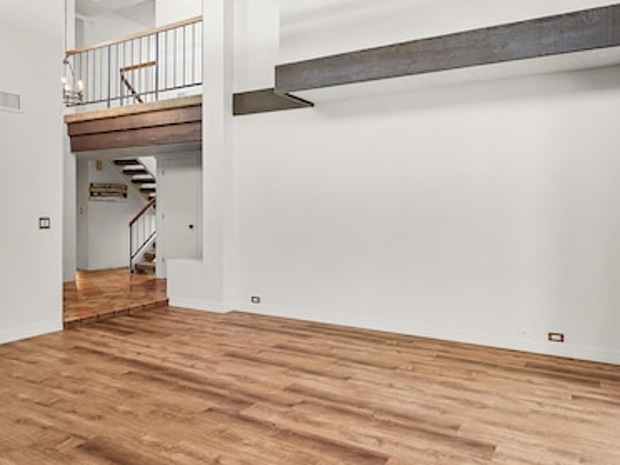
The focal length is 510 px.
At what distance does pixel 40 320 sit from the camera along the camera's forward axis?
5.24 meters

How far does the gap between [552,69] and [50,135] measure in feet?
16.2

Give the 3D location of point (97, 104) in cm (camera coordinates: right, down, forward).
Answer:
(-419, -252, 970)

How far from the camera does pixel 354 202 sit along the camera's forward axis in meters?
5.72

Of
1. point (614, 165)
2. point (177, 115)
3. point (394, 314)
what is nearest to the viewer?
point (614, 165)

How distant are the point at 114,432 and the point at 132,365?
132 centimetres

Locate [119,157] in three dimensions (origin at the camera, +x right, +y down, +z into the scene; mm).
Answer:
(-3562, -1398, 9239)

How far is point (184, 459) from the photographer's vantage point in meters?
2.72

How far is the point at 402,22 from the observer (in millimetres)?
5004

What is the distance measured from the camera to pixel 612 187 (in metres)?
4.57

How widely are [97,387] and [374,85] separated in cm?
369

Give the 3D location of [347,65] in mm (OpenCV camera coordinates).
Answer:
(347, -1608, 4943)

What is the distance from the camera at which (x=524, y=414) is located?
3513 millimetres

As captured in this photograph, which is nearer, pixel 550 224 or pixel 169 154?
pixel 550 224

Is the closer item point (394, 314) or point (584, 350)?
point (584, 350)

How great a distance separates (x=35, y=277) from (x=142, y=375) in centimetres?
204

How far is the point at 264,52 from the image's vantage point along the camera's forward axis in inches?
247

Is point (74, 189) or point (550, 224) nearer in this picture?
point (550, 224)

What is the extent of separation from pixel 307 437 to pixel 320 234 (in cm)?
313

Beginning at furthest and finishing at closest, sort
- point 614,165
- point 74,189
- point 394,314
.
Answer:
point 74,189
point 394,314
point 614,165

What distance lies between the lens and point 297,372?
4.22 m

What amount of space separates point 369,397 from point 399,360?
0.95 metres

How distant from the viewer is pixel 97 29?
1073cm
